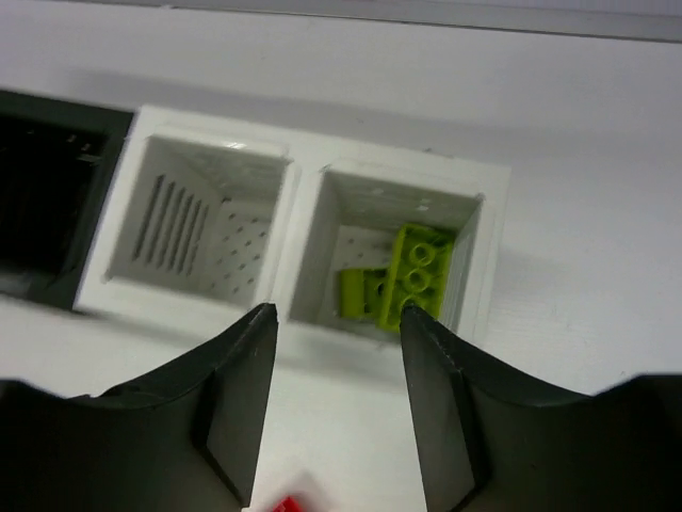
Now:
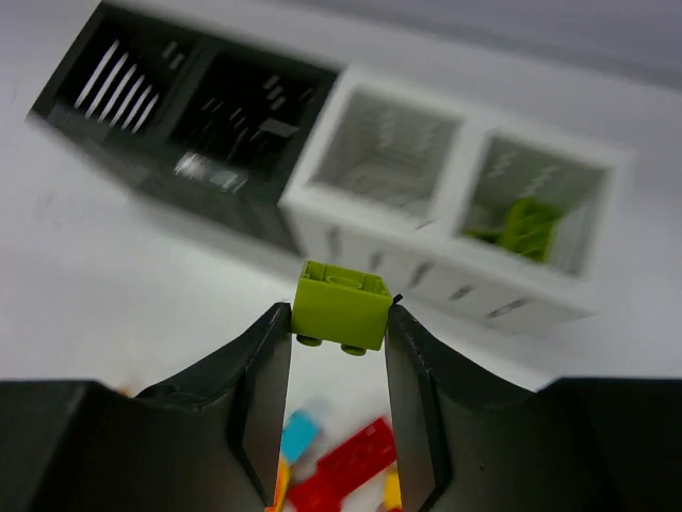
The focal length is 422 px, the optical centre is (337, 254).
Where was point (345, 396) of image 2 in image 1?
hidden
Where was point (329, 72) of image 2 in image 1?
[123, 113]
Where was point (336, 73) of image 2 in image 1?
[131, 113]
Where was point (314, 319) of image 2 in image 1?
moved
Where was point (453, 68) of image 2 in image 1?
[333, 50]
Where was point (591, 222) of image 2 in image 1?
[469, 270]
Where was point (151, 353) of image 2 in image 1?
hidden
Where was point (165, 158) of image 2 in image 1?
out of view
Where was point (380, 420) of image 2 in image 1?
[287, 498]
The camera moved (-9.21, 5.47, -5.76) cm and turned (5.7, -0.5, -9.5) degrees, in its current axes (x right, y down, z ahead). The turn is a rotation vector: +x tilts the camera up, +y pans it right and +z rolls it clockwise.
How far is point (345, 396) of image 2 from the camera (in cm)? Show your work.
Match in image 1: hidden, so can't triangulate
Depth by eye ≈ 34.2 cm
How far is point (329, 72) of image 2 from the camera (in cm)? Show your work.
Match in image 1: (123, 113)
Lens distortion: small
With the camera's turn undone = (123, 113) rotated by (-5.7, 0.5, 9.5) degrees = (156, 127)
Parallax in x = 156 − 329 = -173 px
Pixels from centre = 156 − 337 = -181 px
Depth = (focal length × move right − pixels from centre × move ahead) / parallax = (422 × (-9.21) − (-181) × (-5.76)) / (-173) = (-3886.62 − 1042.56) / (-173) = -4929.18 / (-173) = 28.5 cm
